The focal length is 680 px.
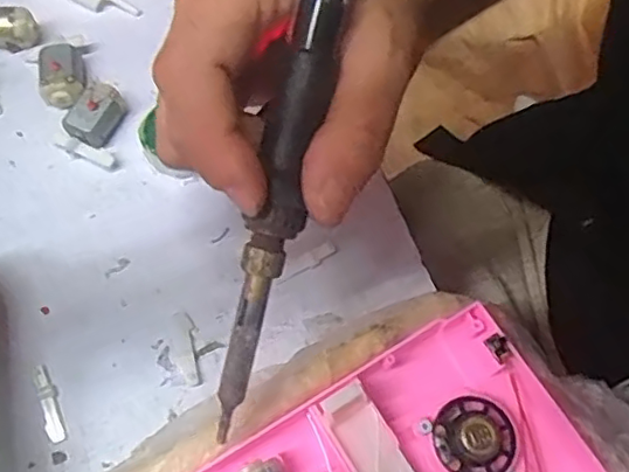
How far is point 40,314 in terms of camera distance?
276mm

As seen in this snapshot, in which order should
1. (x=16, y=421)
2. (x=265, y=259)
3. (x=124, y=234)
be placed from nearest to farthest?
(x=265, y=259), (x=16, y=421), (x=124, y=234)

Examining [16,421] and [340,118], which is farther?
[16,421]

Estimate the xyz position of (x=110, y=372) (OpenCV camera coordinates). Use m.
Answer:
(-0.082, 0.055, 0.271)

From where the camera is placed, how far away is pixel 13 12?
1.021ft

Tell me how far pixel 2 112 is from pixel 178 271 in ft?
0.382

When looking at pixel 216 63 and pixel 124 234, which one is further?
pixel 124 234

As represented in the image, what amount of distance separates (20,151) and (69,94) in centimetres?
3.4

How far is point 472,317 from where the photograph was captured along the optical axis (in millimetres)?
248

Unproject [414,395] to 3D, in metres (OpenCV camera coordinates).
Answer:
(0.036, 0.058, 0.247)

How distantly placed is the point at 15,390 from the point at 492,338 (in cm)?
18.4

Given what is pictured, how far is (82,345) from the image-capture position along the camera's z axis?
0.899ft

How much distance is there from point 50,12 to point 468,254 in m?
0.251

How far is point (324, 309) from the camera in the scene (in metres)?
0.290

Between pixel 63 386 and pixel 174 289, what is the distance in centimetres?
5.8

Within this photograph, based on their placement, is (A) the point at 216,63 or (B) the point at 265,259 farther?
(B) the point at 265,259

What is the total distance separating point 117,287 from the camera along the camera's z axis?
0.284m

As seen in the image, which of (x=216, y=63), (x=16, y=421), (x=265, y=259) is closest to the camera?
(x=216, y=63)

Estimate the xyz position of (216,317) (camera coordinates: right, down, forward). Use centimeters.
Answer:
(-4.1, 3.4, 28.4)

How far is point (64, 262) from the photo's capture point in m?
0.286

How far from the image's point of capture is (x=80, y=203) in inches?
11.72

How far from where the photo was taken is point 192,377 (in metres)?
0.270

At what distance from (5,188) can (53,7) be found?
103mm
